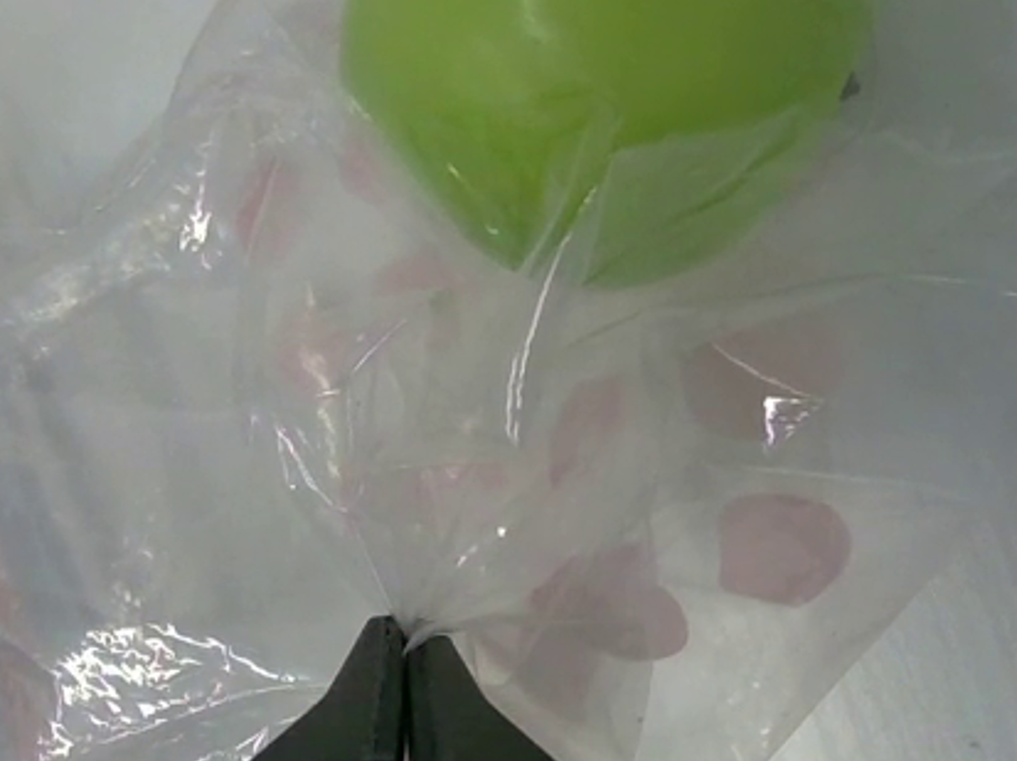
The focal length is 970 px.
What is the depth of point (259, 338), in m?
0.266
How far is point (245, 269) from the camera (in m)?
0.266
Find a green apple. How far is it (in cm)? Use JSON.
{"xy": [639, 70], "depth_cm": 16.6}
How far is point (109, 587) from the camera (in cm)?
32.4
